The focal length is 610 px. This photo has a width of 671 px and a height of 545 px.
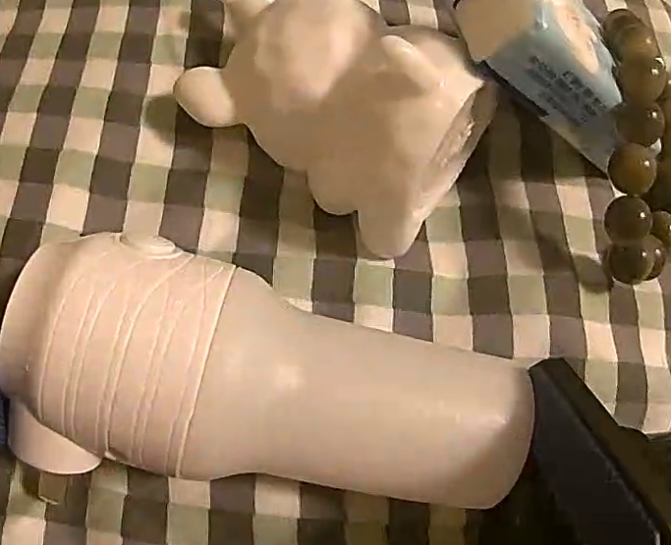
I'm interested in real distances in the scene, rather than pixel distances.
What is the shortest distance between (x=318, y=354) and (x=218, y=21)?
0.112 metres

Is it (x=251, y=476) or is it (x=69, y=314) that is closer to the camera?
(x=69, y=314)

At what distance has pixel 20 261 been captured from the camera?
0.132 metres

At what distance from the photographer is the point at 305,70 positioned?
13.1 cm

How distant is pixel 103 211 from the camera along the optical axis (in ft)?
0.459

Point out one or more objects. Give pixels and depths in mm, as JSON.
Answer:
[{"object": "white bottle", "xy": [259, 374], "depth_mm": 101}]

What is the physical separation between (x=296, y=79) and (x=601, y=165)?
0.089 metres

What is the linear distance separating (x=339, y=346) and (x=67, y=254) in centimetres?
5.1

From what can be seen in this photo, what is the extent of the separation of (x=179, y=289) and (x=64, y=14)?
118 mm

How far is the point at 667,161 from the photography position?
0.165 metres

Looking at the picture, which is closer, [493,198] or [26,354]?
[26,354]

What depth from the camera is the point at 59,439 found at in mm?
101

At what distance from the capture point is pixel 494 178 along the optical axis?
0.529ft

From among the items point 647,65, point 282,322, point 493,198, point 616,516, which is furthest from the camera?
point 493,198

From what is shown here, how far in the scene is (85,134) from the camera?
0.147m

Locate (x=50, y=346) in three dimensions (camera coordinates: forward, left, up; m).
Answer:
(0.093, 0.047, -0.013)

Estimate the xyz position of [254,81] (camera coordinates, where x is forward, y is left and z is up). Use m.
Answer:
(0.136, 0.019, 0.045)

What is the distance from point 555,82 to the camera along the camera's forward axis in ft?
0.411
